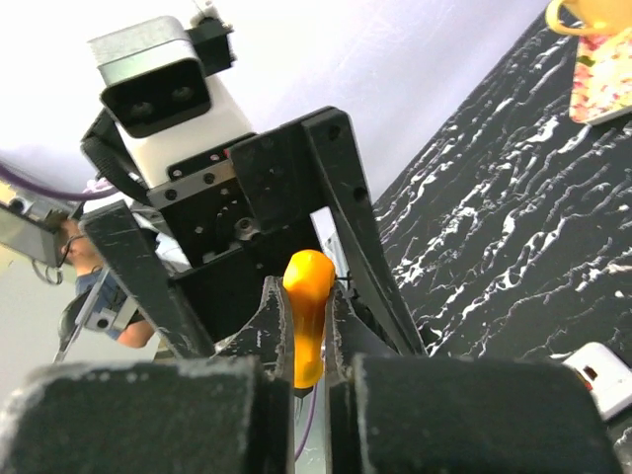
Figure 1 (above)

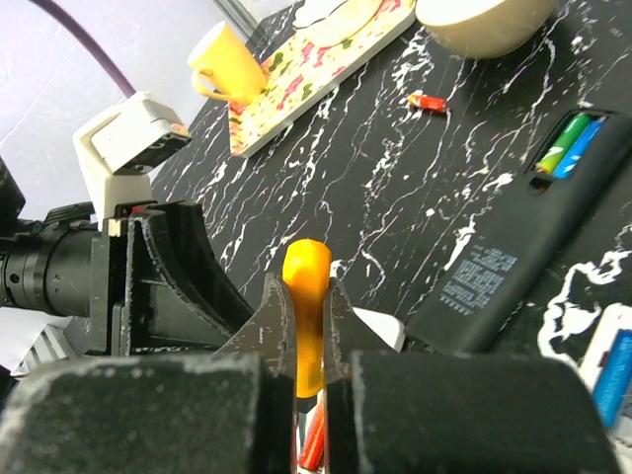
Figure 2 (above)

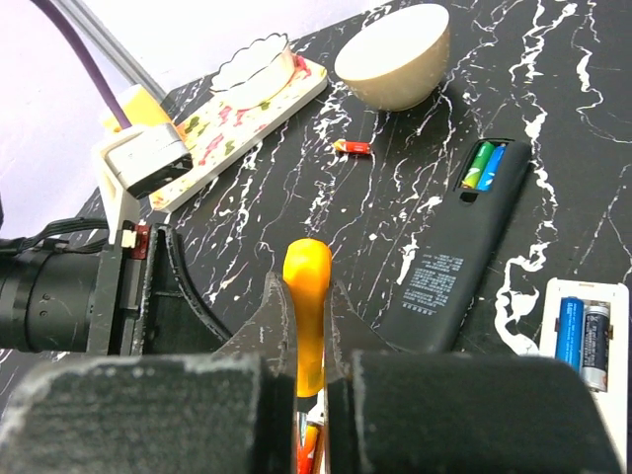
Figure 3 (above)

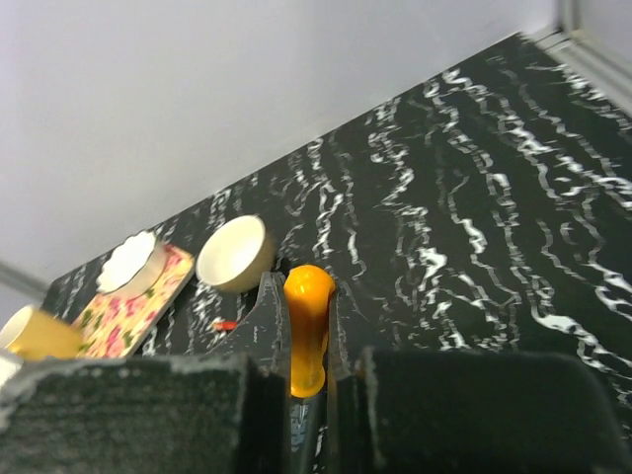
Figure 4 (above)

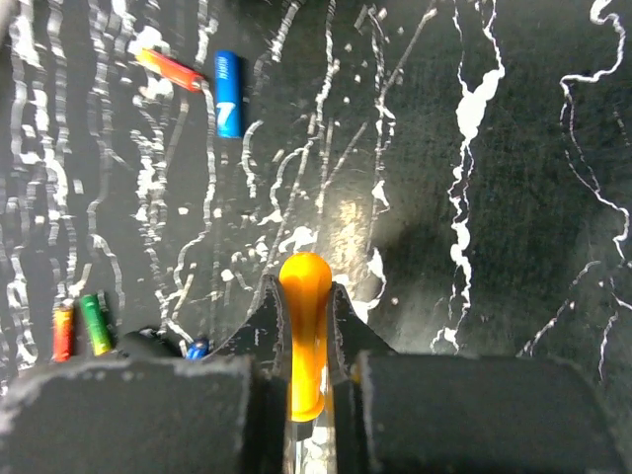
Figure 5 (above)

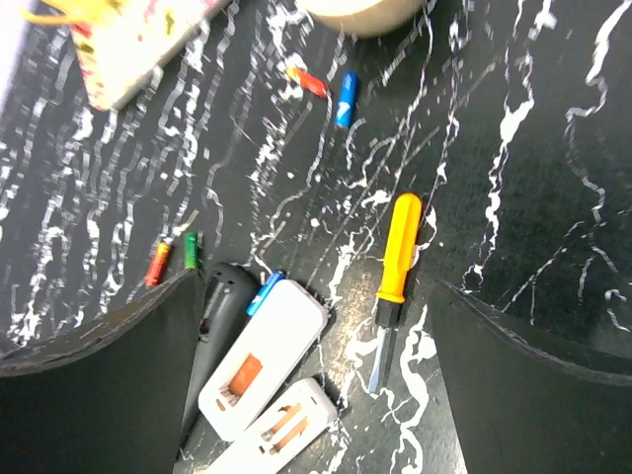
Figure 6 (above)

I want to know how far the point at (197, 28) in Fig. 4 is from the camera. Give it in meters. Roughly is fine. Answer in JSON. {"answer_m": 0.56}
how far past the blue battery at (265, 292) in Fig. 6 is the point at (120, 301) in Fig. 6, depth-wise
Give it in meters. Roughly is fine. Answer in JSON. {"answer_m": 0.09}
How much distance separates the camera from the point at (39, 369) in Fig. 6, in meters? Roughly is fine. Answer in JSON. {"answer_m": 0.06}
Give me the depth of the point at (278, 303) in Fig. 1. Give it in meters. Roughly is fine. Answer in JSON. {"answer_m": 0.11}
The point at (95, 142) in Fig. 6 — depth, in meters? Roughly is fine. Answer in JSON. {"answer_m": 0.46}
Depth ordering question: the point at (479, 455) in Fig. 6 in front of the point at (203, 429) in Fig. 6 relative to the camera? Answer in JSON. {"answer": true}
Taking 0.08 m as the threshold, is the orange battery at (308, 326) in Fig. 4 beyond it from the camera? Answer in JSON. {"answer": true}
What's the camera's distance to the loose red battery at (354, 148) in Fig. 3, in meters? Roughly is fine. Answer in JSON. {"answer_m": 0.39}
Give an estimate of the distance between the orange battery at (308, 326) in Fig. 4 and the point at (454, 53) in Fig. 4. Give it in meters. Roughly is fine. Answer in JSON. {"answer_m": 0.65}
